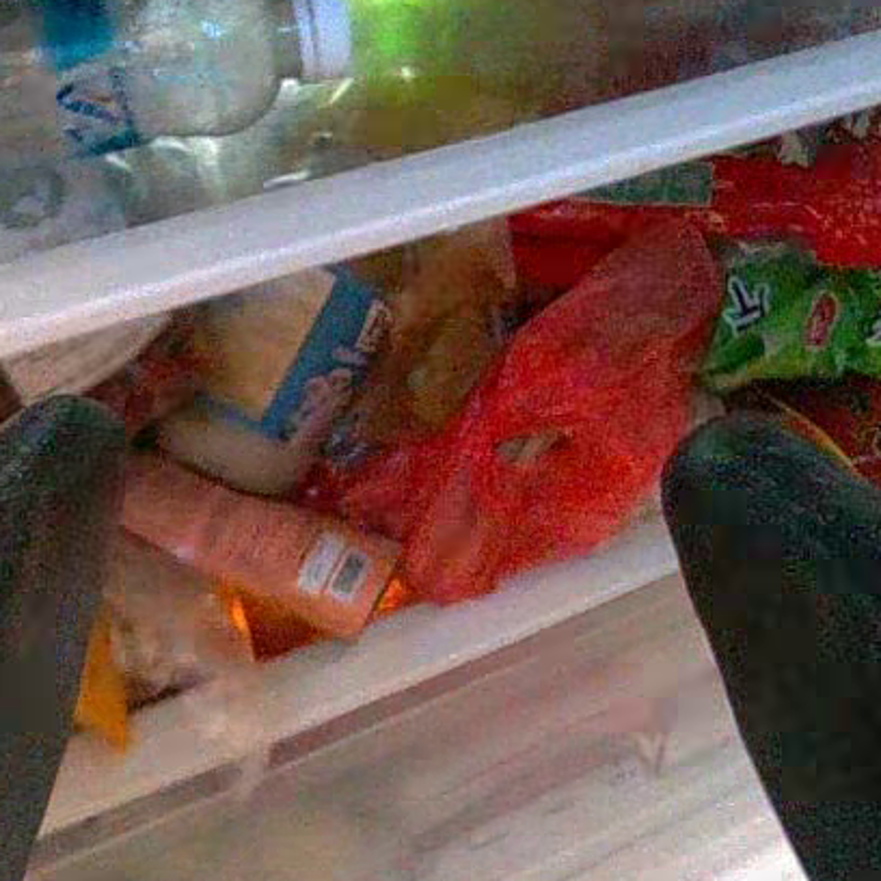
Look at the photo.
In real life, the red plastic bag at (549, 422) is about 0.173 meters long.
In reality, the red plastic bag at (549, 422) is 0.086 meters wide.
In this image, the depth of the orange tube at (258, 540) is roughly 0.363 meters.
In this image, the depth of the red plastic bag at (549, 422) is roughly 0.360 meters.
